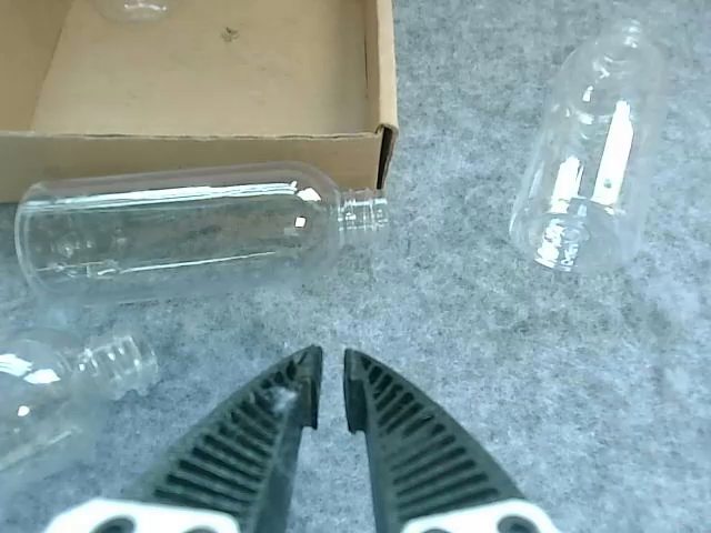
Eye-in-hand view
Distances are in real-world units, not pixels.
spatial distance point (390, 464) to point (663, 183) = 0.177 m.
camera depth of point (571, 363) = 0.167 m.
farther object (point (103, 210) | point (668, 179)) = Point (668, 179).
